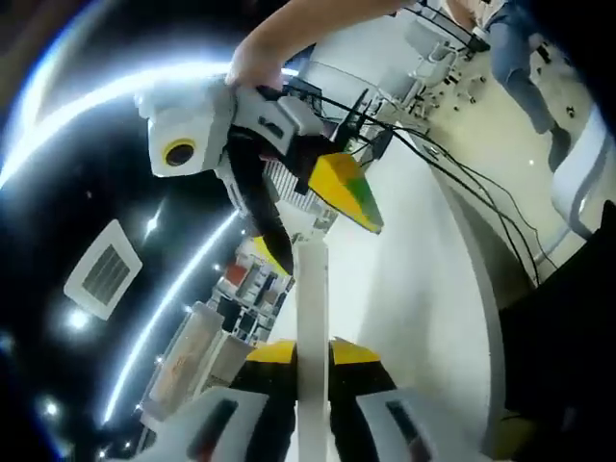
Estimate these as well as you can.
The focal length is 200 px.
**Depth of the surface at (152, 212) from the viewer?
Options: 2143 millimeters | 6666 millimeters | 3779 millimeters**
2143 millimeters

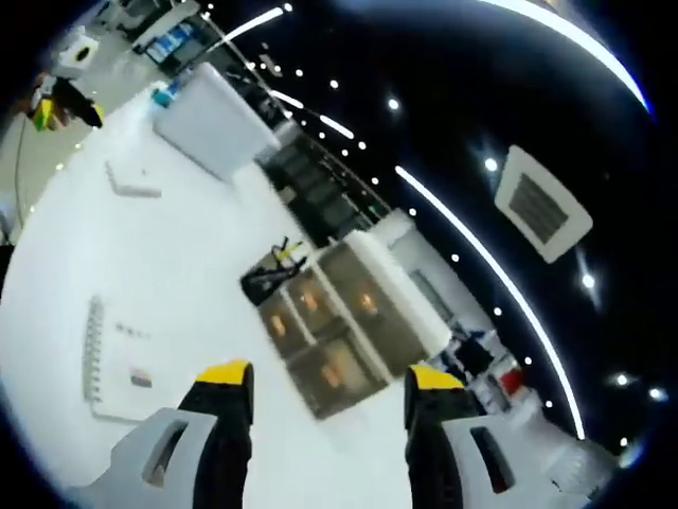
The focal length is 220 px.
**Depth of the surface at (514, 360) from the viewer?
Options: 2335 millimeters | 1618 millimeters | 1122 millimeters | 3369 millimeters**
3369 millimeters

